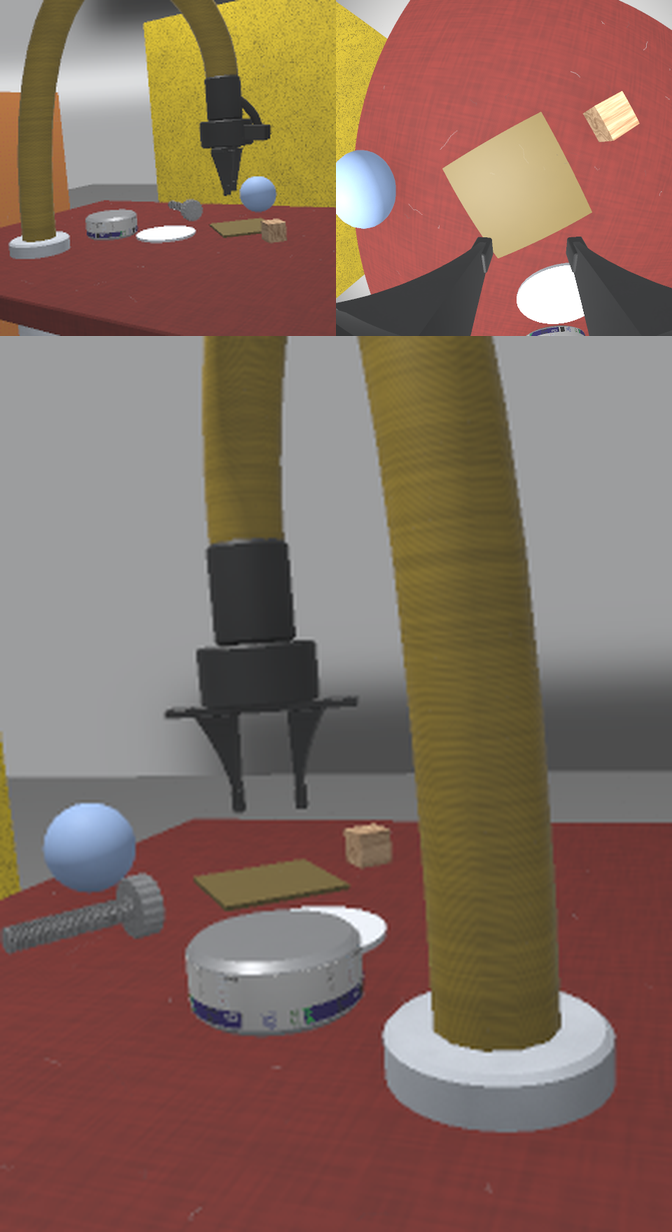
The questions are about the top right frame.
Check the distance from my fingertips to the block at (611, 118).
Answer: ~3.8 in
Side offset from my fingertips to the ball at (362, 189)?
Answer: left by 4.6 in
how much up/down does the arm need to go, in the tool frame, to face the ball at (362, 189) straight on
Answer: up by 0.9 in
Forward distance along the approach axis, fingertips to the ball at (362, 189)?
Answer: ~0.2 in
